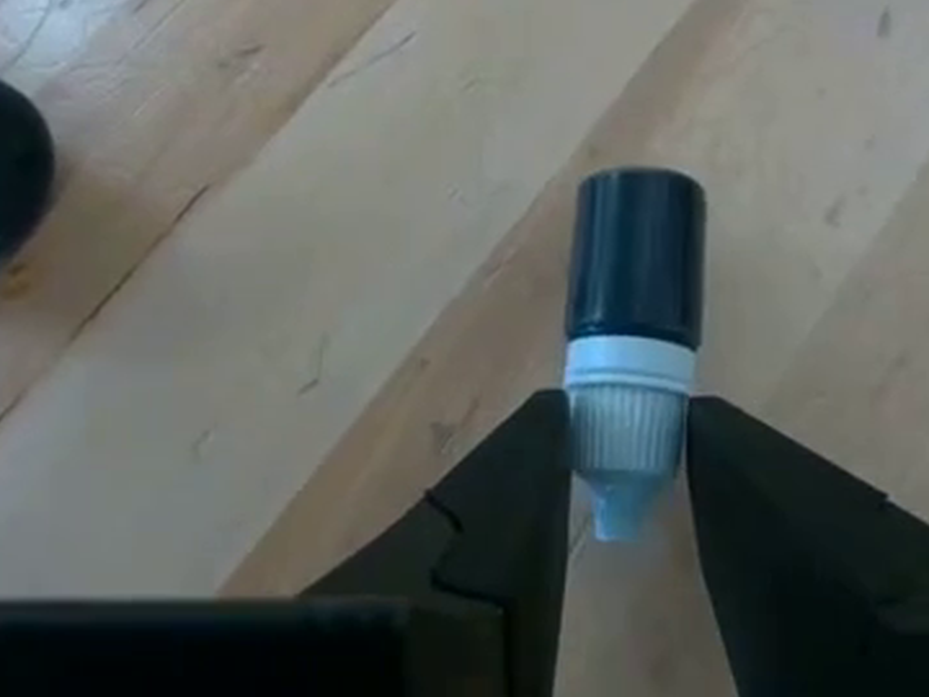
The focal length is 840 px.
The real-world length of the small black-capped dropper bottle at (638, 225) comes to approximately 4.7 cm.
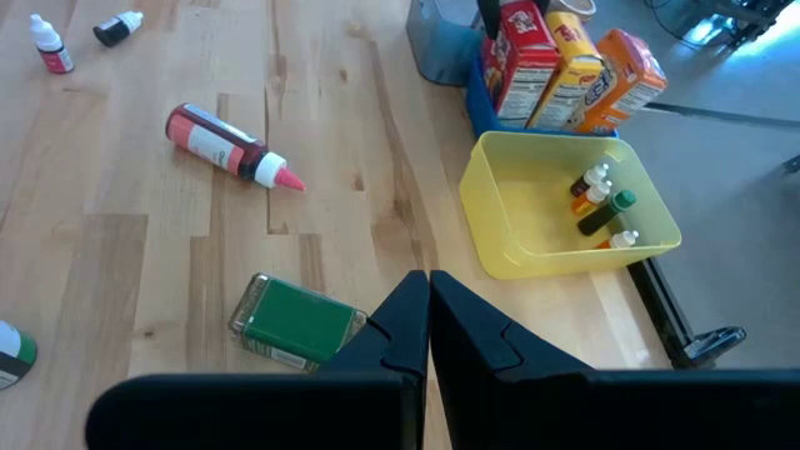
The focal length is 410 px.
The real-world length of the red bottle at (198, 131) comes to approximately 12.0 cm.
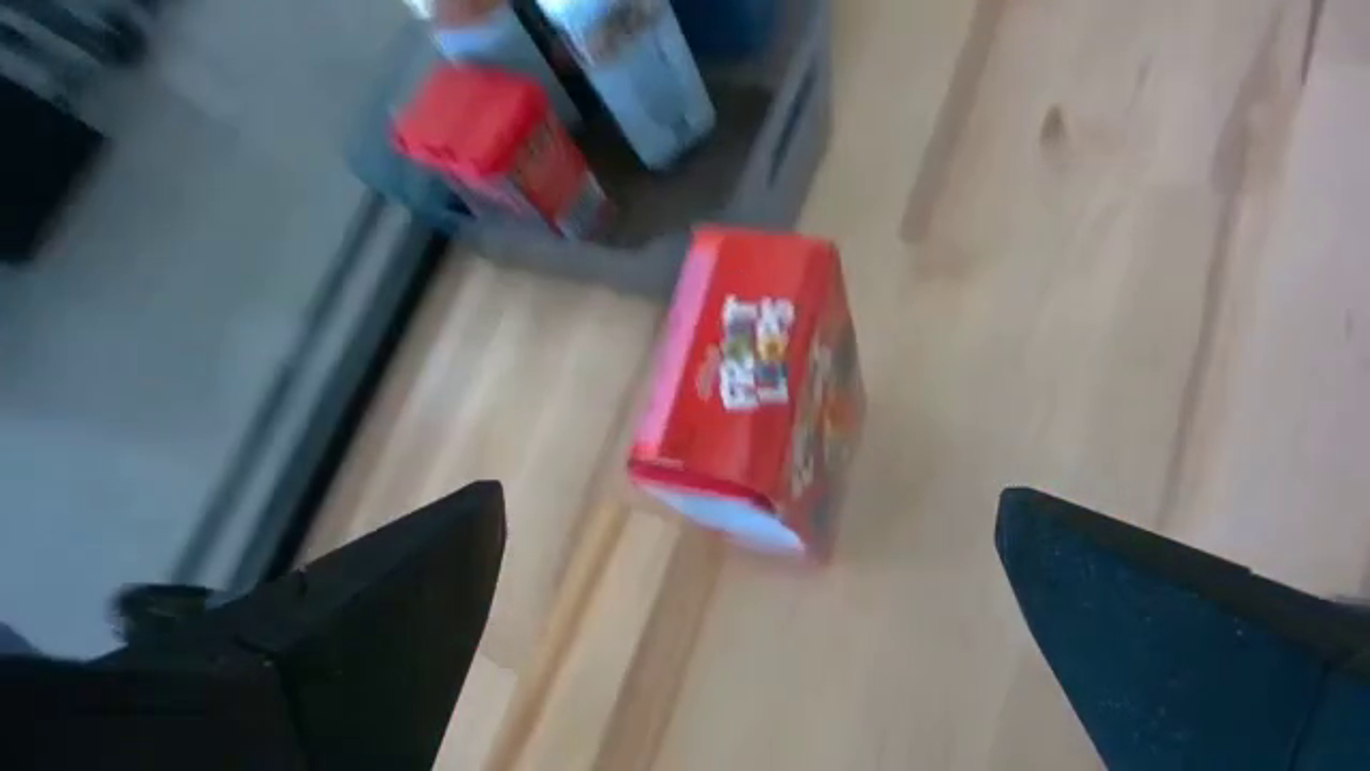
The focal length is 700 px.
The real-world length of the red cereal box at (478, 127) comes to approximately 8.3 cm.
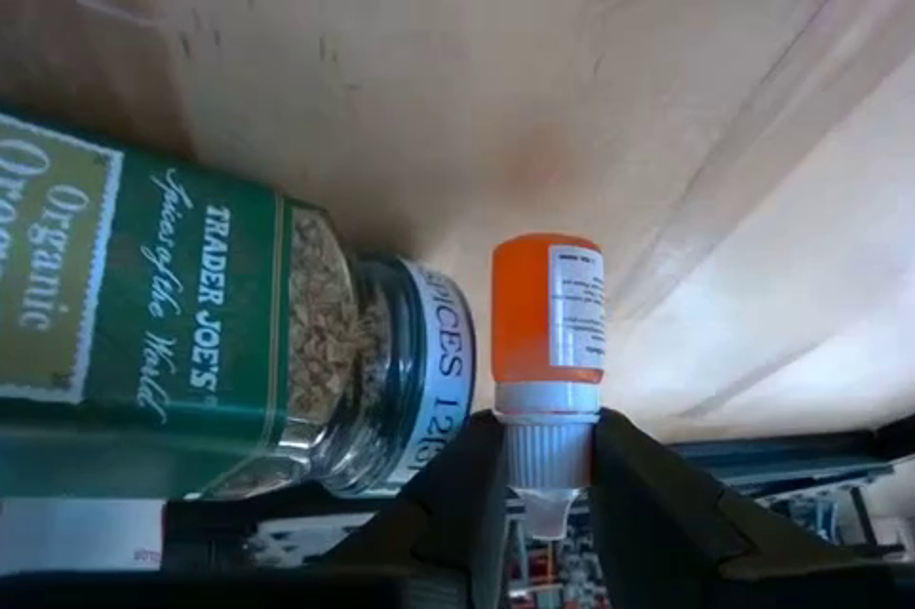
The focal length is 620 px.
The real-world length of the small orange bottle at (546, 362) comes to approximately 4.9 cm.
